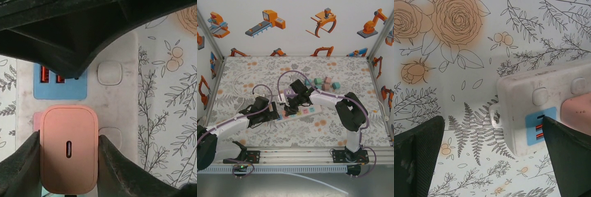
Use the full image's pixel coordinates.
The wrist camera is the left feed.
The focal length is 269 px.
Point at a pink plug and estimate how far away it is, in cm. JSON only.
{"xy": [70, 168], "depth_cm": 12.6}
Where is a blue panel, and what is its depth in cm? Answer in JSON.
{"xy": [58, 82], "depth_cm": 17.0}
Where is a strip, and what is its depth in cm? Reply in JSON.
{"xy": [120, 121], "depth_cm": 16.8}
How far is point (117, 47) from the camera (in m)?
0.17
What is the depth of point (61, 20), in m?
0.11
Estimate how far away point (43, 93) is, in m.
0.17
